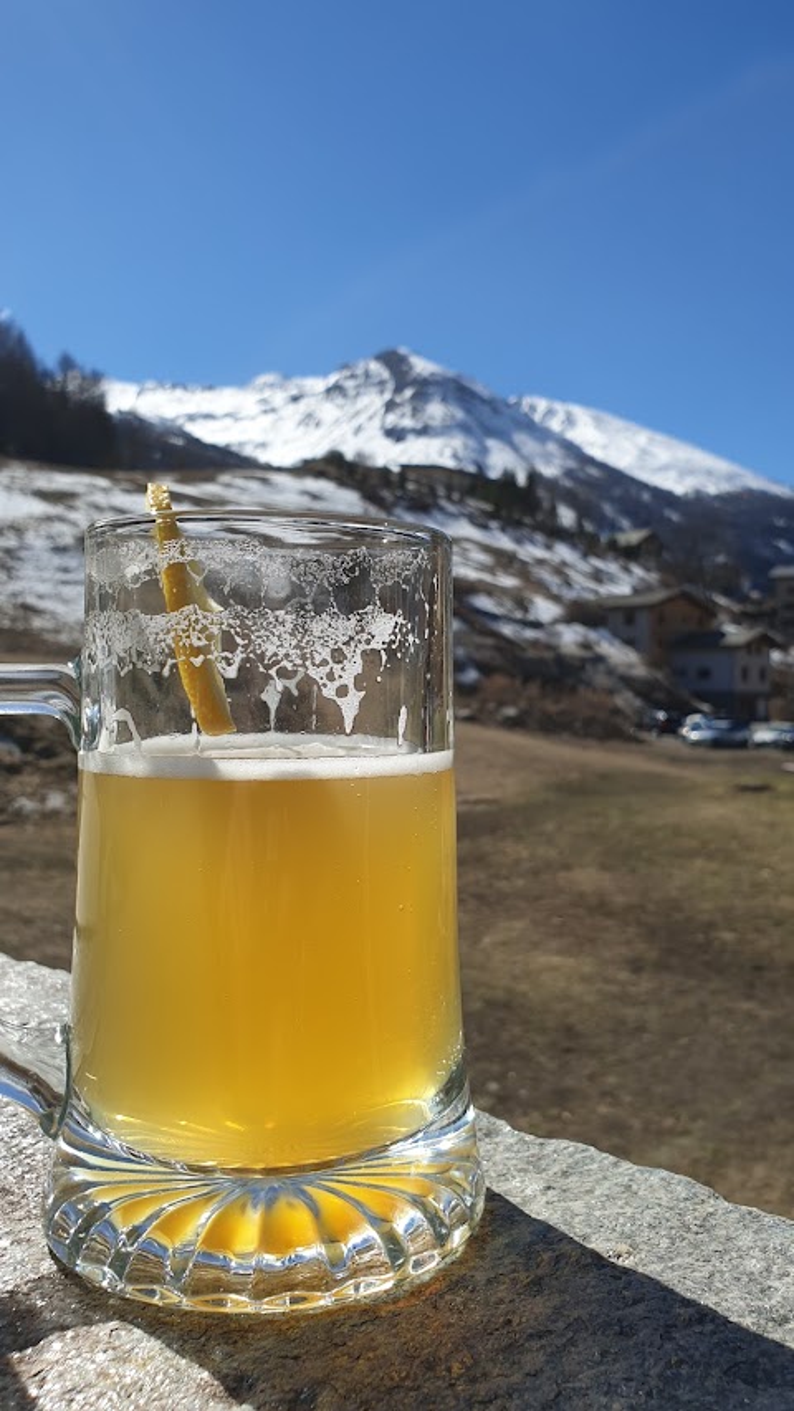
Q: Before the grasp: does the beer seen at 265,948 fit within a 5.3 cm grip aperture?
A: no
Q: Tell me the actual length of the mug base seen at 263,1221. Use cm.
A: roughly 8.7 cm
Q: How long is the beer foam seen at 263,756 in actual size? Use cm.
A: roughly 8.0 cm
